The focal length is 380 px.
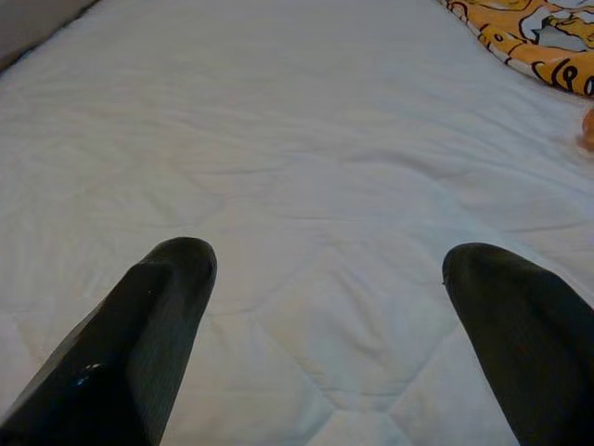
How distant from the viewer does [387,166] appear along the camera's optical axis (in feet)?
1.29

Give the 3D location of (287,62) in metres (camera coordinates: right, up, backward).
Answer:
(-0.024, 0.256, -0.598)

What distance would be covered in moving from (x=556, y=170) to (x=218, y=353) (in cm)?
37.1

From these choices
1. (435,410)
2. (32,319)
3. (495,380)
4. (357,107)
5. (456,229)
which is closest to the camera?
(495,380)

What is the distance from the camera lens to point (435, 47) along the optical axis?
62.2 centimetres

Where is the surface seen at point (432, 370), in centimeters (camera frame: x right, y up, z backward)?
(8.9, -10.0, -25.6)

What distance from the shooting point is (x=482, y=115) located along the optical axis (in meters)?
0.47

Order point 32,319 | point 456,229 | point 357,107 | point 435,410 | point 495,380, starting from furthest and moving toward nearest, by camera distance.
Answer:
1. point 357,107
2. point 456,229
3. point 32,319
4. point 435,410
5. point 495,380

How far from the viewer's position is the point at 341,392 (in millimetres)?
250

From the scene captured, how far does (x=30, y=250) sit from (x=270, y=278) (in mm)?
218

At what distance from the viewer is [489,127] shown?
1.461 feet

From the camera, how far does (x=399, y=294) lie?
287mm

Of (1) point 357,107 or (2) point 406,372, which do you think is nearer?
(2) point 406,372

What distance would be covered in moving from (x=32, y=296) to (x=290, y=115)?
0.33 meters

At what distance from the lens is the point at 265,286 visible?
295mm

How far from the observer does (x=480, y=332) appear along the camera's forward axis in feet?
0.28

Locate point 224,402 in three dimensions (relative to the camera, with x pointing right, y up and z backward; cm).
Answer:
(-5.1, -11.7, -24.5)

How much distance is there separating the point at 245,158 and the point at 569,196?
0.32 meters

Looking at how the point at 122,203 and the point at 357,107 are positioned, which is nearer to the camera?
the point at 122,203

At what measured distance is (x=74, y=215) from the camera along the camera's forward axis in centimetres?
35.9

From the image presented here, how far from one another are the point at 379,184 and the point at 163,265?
31.8 centimetres

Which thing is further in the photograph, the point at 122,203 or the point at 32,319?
the point at 122,203

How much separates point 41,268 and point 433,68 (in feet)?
1.84
